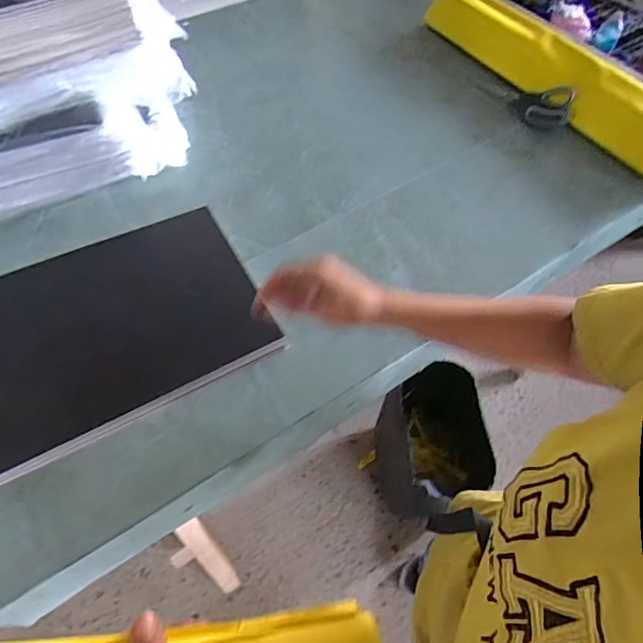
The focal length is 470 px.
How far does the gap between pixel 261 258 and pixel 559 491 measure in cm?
46.0

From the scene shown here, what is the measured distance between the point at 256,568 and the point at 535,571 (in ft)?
3.57

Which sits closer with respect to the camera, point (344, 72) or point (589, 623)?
point (589, 623)

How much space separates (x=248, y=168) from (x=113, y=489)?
506 mm

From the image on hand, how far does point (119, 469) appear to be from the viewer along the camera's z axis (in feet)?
1.64

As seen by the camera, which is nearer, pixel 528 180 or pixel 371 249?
pixel 371 249

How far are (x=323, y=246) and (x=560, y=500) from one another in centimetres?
46.2

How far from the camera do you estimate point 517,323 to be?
0.46 metres

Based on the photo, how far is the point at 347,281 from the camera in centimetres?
45.0

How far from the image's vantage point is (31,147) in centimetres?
58.1

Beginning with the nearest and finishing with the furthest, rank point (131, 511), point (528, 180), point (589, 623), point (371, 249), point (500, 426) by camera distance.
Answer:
point (589, 623) → point (131, 511) → point (371, 249) → point (528, 180) → point (500, 426)

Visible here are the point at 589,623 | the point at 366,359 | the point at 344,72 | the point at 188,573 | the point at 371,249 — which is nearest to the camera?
the point at 589,623

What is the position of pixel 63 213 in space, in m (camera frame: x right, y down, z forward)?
(-0.369, -0.154, 0.676)

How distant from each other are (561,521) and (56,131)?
65.8 cm

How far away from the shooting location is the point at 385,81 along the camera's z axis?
90.4 cm

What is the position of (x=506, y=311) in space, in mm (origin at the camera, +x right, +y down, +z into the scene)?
(182, -9, 464)

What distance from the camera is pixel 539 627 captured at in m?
0.26

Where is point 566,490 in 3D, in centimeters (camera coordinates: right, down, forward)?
(14.6, 10.1, 28.3)

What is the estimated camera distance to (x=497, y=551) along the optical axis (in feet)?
1.02

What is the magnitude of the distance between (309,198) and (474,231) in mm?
248

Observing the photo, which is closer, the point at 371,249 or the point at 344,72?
the point at 371,249

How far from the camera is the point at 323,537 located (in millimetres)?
1268

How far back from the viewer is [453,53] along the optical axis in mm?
934
